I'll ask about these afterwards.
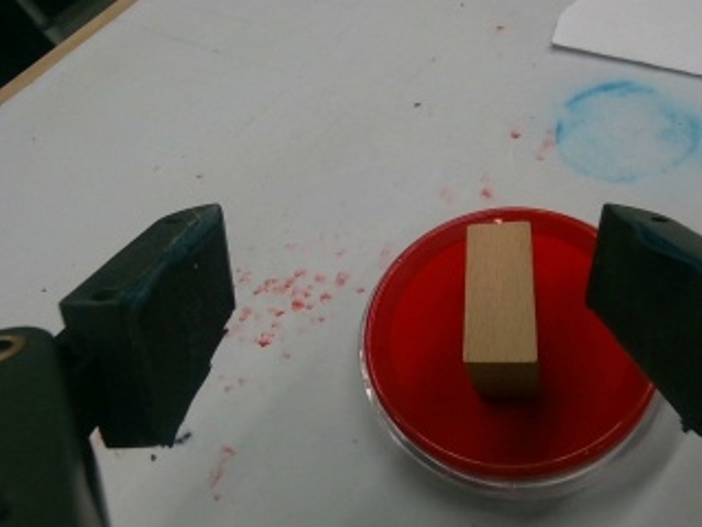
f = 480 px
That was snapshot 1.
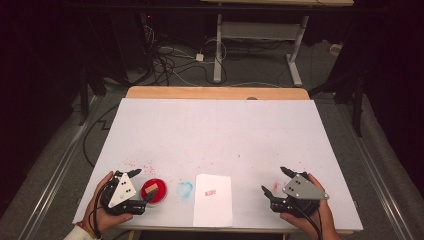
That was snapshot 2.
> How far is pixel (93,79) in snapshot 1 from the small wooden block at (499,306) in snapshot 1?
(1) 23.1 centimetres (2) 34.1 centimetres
2
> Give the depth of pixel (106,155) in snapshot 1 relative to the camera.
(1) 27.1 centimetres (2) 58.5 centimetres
1
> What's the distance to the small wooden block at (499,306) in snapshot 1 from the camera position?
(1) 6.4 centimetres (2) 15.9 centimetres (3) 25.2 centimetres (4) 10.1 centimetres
4
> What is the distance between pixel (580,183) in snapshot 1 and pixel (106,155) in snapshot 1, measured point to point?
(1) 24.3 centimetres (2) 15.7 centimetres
1
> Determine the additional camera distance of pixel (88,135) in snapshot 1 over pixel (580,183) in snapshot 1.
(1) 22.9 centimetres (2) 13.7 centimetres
2
